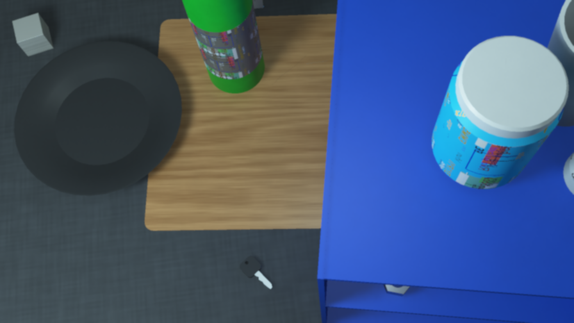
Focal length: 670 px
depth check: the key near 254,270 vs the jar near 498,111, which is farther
The key
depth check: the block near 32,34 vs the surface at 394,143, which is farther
The block near 32,34
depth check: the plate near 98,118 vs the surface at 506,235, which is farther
The plate near 98,118
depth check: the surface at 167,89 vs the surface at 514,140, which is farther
The surface at 167,89
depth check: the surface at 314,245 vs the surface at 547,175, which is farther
The surface at 314,245
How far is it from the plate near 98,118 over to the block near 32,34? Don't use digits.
One hundred forty-five millimetres
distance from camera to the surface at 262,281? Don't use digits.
Seven hundred ninety-three millimetres
